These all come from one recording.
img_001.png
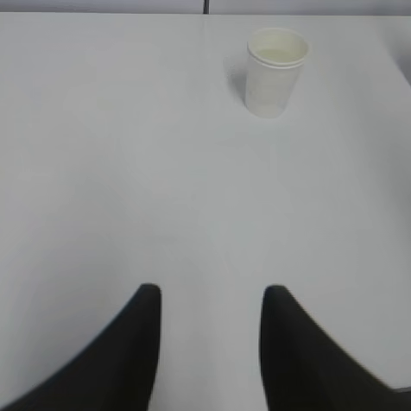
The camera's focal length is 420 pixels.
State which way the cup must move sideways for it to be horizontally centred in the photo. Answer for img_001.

left

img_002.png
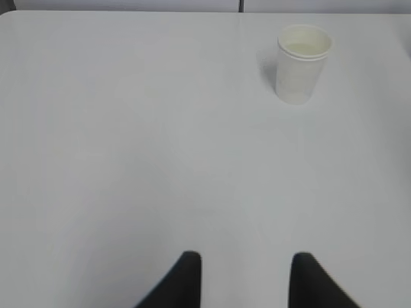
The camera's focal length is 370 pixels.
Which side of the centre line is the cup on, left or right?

right

